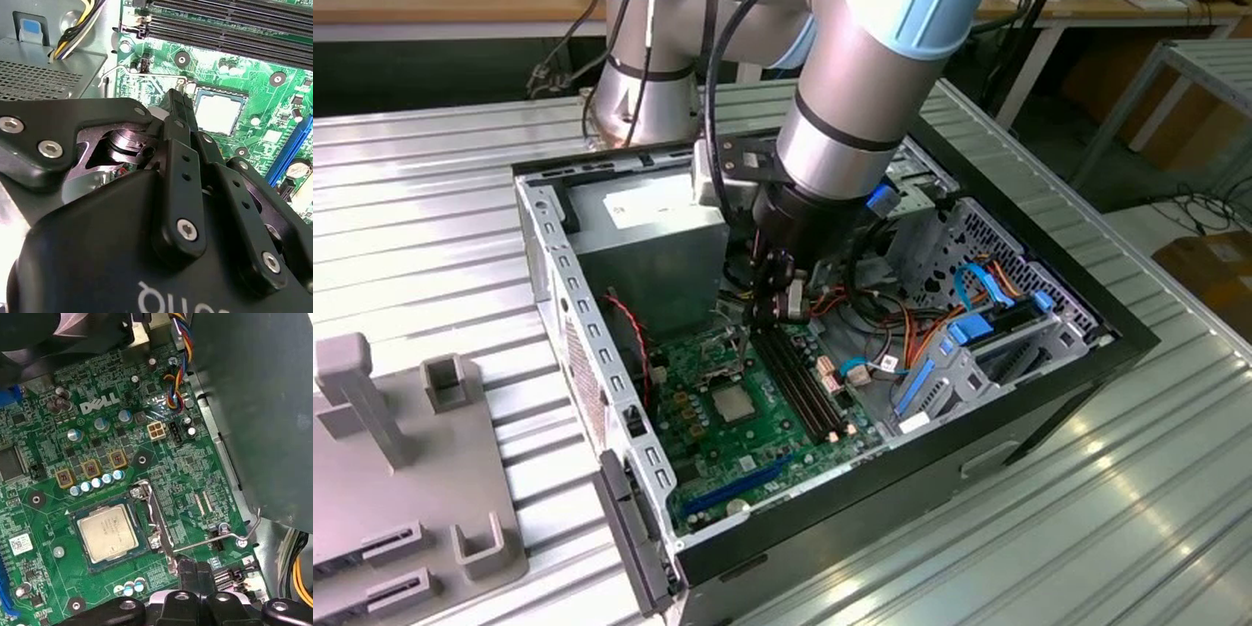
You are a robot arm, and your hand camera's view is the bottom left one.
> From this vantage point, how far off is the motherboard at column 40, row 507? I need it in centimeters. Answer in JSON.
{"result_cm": 22.6}
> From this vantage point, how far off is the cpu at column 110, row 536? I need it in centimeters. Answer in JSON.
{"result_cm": 21.8}
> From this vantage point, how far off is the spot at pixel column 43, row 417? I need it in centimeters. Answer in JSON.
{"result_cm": 22.9}
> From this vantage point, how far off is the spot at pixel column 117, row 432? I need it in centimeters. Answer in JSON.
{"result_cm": 22.8}
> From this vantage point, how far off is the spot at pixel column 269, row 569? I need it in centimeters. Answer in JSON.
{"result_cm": 23.1}
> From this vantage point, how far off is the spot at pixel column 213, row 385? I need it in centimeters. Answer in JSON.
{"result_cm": 20.9}
